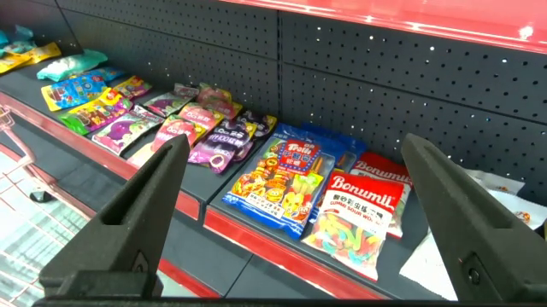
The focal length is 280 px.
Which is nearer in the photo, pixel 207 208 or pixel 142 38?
pixel 207 208

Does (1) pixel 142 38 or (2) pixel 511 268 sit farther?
(1) pixel 142 38

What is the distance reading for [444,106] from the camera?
512mm

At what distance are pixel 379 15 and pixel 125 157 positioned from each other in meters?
0.64

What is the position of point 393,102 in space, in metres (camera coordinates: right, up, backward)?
(0.236, 0.100, -0.556)

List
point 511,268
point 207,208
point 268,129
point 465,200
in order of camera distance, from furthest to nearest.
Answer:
point 268,129 → point 207,208 → point 465,200 → point 511,268

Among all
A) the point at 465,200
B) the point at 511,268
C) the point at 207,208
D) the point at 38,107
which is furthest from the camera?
the point at 38,107

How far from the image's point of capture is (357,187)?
0.52 meters

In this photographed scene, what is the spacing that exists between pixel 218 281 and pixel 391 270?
0.57 metres

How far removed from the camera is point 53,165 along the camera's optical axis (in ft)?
3.83

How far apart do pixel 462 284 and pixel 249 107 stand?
716 mm

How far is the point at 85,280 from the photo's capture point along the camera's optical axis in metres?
0.06

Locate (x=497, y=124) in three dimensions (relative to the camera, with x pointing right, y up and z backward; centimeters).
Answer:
(38.7, 4.9, -48.7)

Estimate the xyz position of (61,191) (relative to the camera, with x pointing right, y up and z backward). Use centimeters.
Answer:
(-81.3, -14.7, -106.4)

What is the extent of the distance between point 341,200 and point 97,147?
57.8 centimetres

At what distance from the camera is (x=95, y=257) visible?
0.07 m

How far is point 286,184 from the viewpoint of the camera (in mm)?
531

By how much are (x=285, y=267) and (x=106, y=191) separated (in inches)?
35.16

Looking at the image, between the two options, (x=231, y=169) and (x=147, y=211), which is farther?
(x=231, y=169)

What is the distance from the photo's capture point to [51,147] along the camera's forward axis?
4.046 feet

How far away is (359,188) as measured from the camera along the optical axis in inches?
20.12

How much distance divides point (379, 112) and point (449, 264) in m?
0.53

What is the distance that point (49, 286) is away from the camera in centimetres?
6.4
